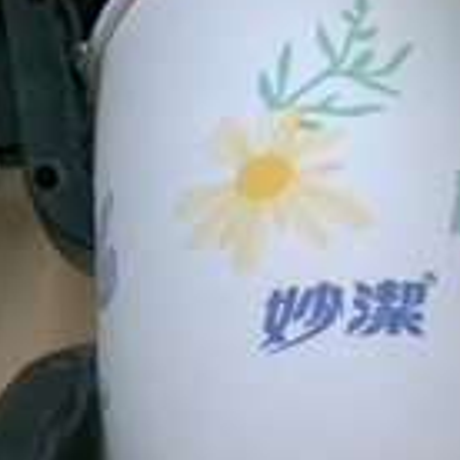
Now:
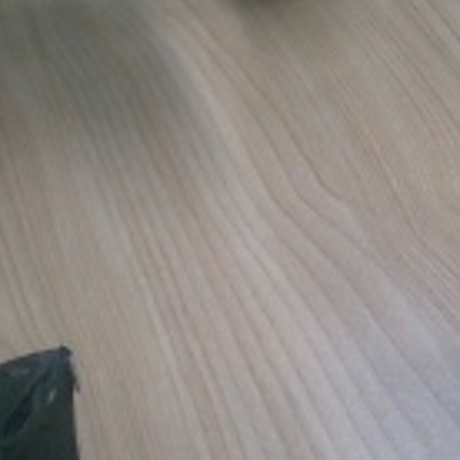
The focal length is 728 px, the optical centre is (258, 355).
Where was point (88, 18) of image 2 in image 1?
hidden
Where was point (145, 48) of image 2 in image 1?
hidden
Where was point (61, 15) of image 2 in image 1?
hidden
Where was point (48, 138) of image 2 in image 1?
hidden
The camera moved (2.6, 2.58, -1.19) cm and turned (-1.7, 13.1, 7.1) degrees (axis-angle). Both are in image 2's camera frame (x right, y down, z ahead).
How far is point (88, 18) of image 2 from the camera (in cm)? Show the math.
Match in image 1: hidden, so can't triangulate
Estimated depth ≈ 36.2 cm
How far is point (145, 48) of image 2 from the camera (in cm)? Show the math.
Match in image 1: hidden, so can't triangulate
Estimated depth ≈ 33.9 cm
